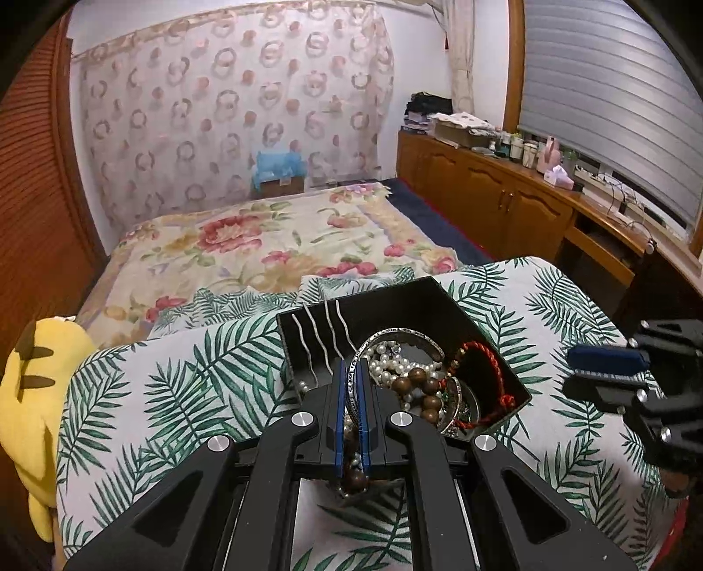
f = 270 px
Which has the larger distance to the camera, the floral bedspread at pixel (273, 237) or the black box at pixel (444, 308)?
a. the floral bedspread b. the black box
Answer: a.
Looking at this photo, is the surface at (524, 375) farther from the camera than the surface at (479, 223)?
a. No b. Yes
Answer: a.
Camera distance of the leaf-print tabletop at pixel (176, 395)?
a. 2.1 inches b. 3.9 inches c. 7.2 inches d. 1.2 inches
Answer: c.
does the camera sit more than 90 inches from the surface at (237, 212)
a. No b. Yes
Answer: a.
